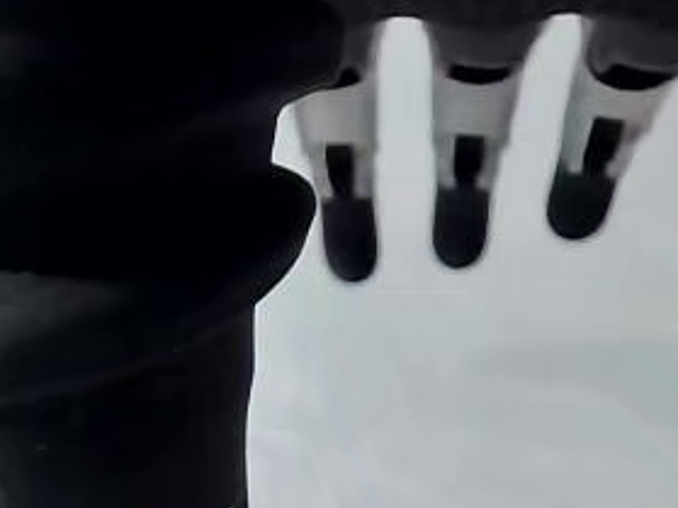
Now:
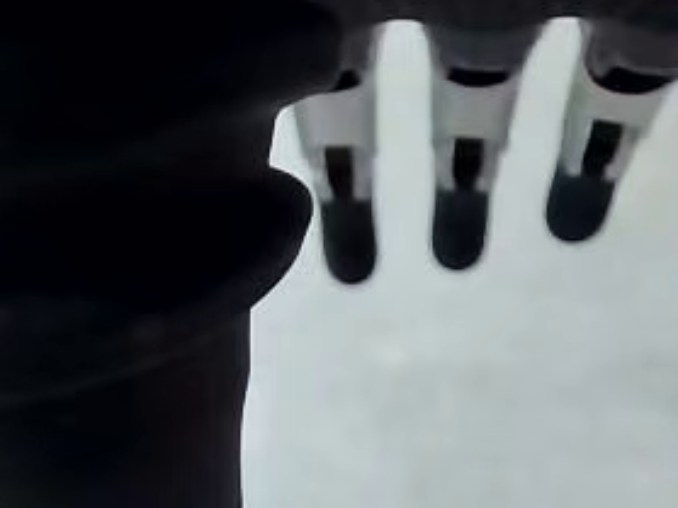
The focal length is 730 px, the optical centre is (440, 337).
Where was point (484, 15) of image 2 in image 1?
on the gripper
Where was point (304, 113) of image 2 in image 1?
on the gripper
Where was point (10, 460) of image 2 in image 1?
on the gripper
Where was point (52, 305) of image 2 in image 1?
on the gripper
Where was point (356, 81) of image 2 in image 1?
on the gripper
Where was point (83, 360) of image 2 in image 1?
on the gripper
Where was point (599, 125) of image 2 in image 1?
on the gripper
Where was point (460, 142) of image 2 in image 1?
on the gripper
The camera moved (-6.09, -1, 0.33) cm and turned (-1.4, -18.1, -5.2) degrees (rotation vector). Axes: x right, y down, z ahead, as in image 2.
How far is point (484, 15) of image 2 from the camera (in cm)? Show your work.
Same point in image 1: it moves with the camera, so can't triangulate
Depth by eye ~ 8.2 cm
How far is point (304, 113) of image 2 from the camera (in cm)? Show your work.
Same point in image 1: it moves with the camera, so can't triangulate
Depth by eye ~ 12.9 cm
